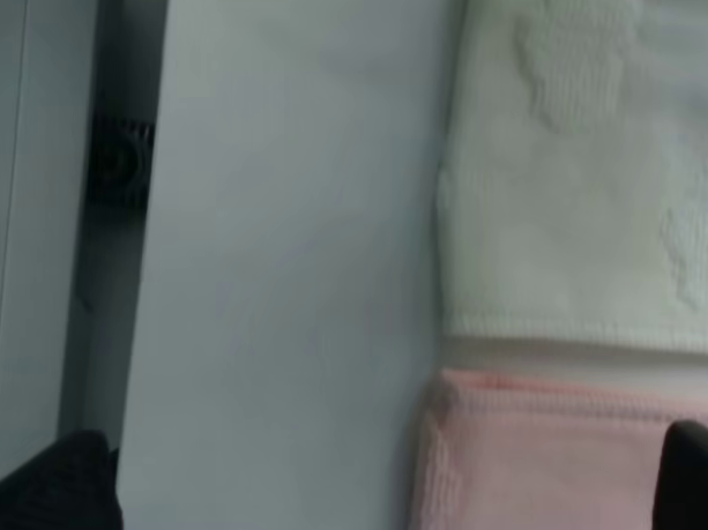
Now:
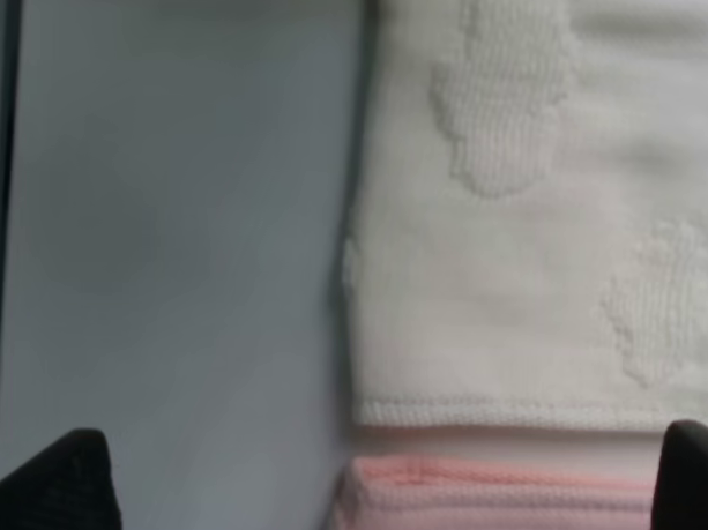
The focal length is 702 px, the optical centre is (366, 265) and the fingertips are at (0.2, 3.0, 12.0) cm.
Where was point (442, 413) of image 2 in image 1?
[521, 328]
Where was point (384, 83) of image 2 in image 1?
[474, 32]
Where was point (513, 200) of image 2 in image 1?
[583, 136]
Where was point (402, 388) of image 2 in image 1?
[487, 304]
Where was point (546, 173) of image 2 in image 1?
[612, 114]
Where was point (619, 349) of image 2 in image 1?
[674, 275]
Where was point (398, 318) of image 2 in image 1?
[483, 241]
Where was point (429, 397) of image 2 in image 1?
[509, 313]
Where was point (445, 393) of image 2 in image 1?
[523, 309]
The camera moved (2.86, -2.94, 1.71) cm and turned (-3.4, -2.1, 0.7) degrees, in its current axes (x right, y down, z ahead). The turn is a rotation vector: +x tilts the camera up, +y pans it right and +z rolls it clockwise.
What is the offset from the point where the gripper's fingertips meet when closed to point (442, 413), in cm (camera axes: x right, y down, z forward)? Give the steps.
Same point in image 1: (521, 328)
Lens distortion: small
Corrected for the turn = (521, 328) rotated by (3.4, 2.1, -0.7) degrees = (548, 284)
Disparity in y = 284 - 413 = -129 px
Pixels from centre = 284 - 265 = 19 px
Depth = (focal length * move down - pixels from centre * move ahead) / disparity = (702 * (-2.94) - 19 * 1.71) / (-129) = (-2063.88 - 32.49) / (-129) = -2096.37 / (-129) = 16.3 cm
Right of the camera = (x - centre x) * depth / focal length = (442 - 366) * 16.3 / 702 = 1.8 cm
Down from the camera = (y - centre y) * depth / focal length = (413 - 265) * 16.3 / 702 = 3.4 cm
Offset = (right, down, depth) - fingertips = (1.8, 3.4, 16.3) - (0.2, 3.0, 12.0) = (1.6, 0.4, 4.3) cm
Between the fingers? no
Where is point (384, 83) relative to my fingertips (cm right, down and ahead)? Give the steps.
Same point in image 1: (474, 32)
Lens distortion: small
Corrected for the turn = (474, 32) rotated by (3.4, 2.1, -0.7) degrees = (500, -18)
Disparity in x = 500 - 384 = 116 px
Pixels from centre = 500 - 366 = 134 px
Depth = (focal length * move right - pixels from centre * move ahead) / disparity = (702 * 2.86 - 134 * 1.71) / 116 = (2007.72 - 229.14) / 116 = 1778.58 / 116 = 15.3 cm
Right of the camera = (x - centre x) * depth / focal length = (384 - 366) * 15.3 / 702 = 0.4 cm
Down from the camera = (y - centre y) * depth / focal length = (83 - 265) * 15.3 / 702 = -4.0 cm
Offset = (right, down, depth) - fingertips = (0.4, -4.0, 15.3) - (0.2, 3.0, 12.0) = (0.2, -7.0, 3.3) cm
Between the fingers? no
